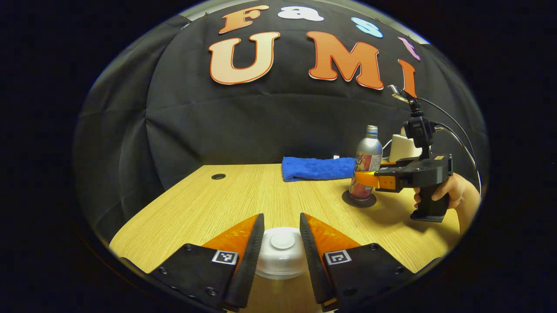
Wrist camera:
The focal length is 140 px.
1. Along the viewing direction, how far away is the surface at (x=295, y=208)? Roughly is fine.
0.30 metres
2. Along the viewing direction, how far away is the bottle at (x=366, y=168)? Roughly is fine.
0.26 metres
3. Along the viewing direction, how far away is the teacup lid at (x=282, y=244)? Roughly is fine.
0.12 metres
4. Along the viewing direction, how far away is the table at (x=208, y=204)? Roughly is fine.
0.31 metres
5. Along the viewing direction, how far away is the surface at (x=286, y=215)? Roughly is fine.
0.28 metres
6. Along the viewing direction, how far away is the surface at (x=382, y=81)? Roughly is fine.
0.42 metres
